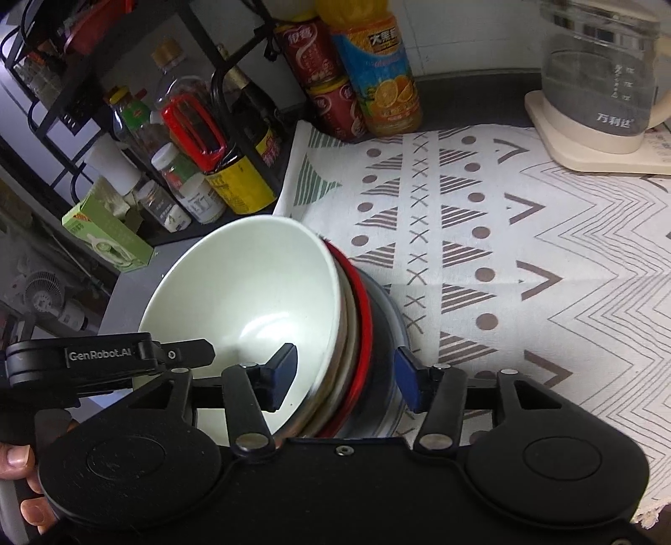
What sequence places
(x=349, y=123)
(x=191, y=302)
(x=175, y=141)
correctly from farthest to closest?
1. (x=349, y=123)
2. (x=175, y=141)
3. (x=191, y=302)

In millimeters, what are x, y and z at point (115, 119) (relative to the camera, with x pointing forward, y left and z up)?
(371, 386, 264)

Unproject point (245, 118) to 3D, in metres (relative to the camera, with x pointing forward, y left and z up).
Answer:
(0.296, 0.108, 0.171)

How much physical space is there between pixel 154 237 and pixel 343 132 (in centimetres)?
35.3

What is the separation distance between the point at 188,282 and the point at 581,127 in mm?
395

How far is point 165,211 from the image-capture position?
0.41 meters

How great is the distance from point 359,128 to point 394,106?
0.07 m

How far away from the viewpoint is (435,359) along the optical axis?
0.23 meters

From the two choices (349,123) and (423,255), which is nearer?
(423,255)

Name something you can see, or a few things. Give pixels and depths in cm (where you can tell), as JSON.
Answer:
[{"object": "glass kettle", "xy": [600, 76]}, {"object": "grey bowl", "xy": [384, 319], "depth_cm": 21.2}, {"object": "white bowl", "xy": [252, 285], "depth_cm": 19.6}, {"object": "red plate", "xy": [365, 327]}, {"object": "patterned cloth", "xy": [503, 252], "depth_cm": 25.1}]

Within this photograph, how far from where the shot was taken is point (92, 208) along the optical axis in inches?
13.98

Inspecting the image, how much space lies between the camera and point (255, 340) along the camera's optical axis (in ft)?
0.64

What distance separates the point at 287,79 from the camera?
0.38m

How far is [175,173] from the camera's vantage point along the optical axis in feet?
1.18

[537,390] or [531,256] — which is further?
[531,256]

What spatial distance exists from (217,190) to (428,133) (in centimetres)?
27.1

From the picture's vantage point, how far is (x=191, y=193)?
38.0cm

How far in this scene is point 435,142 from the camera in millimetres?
349
